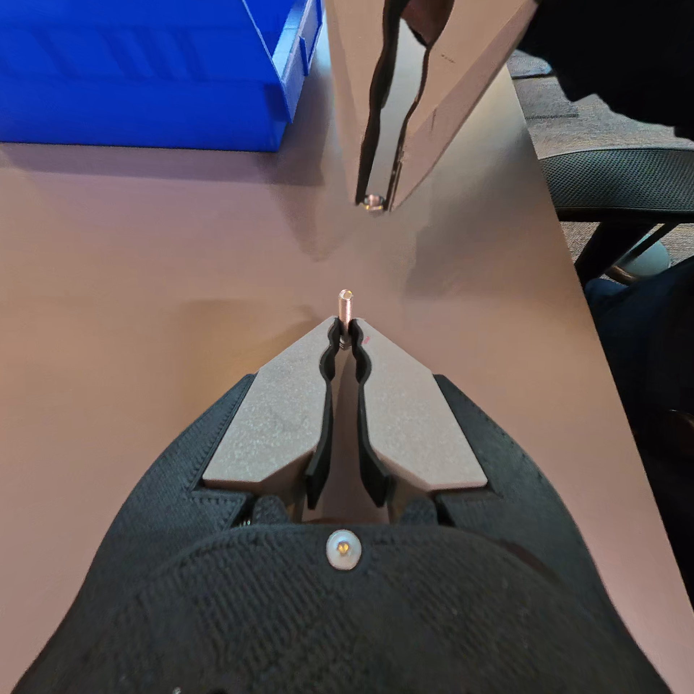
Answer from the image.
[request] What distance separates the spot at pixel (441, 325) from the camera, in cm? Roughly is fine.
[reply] 18 centimetres
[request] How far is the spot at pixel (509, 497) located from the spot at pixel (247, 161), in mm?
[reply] 281 millimetres
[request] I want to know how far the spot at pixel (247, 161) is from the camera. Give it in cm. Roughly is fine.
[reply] 24 centimetres
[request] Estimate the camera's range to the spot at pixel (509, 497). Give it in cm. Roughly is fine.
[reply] 6 centimetres
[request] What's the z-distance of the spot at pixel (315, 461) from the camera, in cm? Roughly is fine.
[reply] 7 centimetres
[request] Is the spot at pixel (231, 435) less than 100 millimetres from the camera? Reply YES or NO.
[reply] YES
